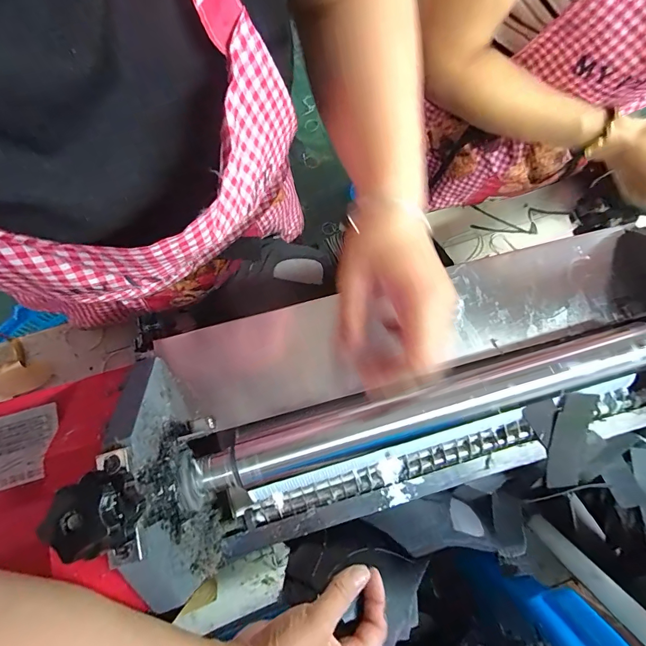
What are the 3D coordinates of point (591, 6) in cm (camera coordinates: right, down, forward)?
(23.3, -27.4, 33.0)

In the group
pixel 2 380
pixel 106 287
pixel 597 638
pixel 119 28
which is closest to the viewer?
pixel 119 28

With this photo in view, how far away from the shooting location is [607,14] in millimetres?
329

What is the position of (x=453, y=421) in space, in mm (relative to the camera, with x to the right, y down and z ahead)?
(113, 85, 331)

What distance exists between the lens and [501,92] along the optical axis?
39.5cm

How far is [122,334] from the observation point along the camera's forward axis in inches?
21.84

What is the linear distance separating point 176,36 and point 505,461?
0.44m

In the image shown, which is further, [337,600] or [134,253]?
[337,600]

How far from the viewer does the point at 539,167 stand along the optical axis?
0.52 meters

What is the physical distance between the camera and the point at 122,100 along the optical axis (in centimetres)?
19.2

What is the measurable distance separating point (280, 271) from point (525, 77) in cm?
36.0

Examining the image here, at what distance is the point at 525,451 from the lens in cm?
39.2

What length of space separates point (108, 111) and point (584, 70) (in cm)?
43.0

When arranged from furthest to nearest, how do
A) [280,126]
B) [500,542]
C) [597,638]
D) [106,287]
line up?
[500,542]
[597,638]
[280,126]
[106,287]

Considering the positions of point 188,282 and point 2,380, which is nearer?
point 188,282

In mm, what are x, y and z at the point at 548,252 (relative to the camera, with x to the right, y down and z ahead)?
(238, -74, 401)

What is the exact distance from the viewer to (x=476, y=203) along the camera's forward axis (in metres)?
0.62

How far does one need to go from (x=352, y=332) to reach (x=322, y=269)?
11.28 inches

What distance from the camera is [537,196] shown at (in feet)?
2.08

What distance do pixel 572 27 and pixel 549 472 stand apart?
435 mm

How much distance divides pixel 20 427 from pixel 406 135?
414 mm

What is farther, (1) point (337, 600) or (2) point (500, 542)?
(2) point (500, 542)

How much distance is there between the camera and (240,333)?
473 millimetres
